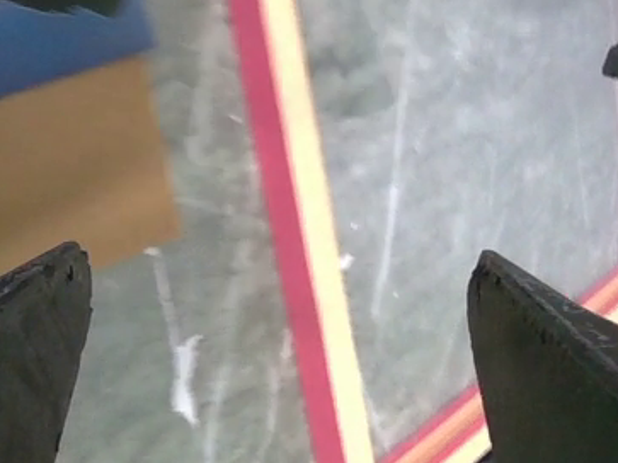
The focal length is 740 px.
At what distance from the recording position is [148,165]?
23.6cm

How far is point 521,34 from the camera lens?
0.381 meters

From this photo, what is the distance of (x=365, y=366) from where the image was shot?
32.7 centimetres

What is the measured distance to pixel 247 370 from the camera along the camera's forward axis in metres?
0.282

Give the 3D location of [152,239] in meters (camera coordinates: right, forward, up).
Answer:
(-0.051, 0.241, -0.002)

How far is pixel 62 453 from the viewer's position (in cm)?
23.5

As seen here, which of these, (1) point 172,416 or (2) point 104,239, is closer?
(2) point 104,239

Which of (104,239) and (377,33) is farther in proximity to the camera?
(377,33)

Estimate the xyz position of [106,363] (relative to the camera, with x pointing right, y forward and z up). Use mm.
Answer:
(-65, 241, -42)

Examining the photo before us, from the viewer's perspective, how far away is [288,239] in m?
0.277

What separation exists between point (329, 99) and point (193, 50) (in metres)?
0.067

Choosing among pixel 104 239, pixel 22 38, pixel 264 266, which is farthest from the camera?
pixel 264 266

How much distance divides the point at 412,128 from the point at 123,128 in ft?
0.483

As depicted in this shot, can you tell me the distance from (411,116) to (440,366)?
0.407 feet

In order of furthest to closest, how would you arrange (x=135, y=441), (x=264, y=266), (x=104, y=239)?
(x=264, y=266), (x=135, y=441), (x=104, y=239)

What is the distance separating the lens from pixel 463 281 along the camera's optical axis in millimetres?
370

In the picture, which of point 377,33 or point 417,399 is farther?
point 417,399

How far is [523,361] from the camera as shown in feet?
0.369

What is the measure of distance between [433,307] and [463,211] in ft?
0.162

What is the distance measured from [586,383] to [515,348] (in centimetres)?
2.9

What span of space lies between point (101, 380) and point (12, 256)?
5.3 centimetres

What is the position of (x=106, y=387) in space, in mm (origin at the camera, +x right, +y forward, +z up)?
(-66, 242, -50)

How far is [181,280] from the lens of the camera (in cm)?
25.6
